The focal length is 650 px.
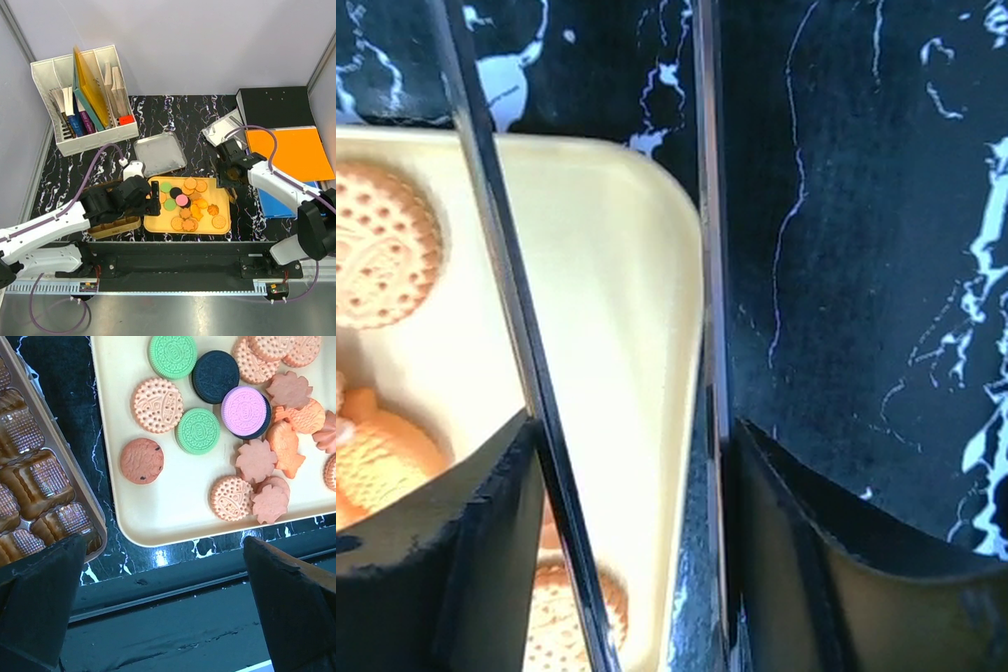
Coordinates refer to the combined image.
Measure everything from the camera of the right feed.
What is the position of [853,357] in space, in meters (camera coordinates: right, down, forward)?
(0.058, 0.007, 0.212)

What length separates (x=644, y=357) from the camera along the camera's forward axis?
0.206 meters

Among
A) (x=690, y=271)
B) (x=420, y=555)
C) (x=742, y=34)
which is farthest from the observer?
(x=690, y=271)

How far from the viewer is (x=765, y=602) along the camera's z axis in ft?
0.347

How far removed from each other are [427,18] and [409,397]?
11.3cm

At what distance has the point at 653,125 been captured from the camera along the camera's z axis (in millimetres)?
183

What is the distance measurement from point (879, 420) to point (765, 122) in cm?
10.6

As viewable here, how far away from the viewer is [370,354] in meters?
0.202

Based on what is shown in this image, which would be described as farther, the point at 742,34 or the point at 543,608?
the point at 543,608

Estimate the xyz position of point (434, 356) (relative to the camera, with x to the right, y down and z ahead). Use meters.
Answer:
(-0.076, 0.006, 0.204)

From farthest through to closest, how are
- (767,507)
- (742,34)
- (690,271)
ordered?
(690,271)
(742,34)
(767,507)

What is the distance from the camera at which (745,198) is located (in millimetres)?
191

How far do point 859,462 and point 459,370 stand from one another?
13.9 centimetres

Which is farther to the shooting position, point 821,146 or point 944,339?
point 944,339

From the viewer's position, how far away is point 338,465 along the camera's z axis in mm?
203

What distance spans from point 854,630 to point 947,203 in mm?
162

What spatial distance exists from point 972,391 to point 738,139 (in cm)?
11.4

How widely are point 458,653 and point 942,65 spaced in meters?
0.182

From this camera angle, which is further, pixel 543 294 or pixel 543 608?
pixel 543 608

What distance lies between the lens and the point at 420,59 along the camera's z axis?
174 millimetres

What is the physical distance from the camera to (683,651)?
0.259 meters

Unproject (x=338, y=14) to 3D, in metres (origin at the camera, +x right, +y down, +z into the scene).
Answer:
(-0.089, -0.086, 0.169)

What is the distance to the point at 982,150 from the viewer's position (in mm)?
188
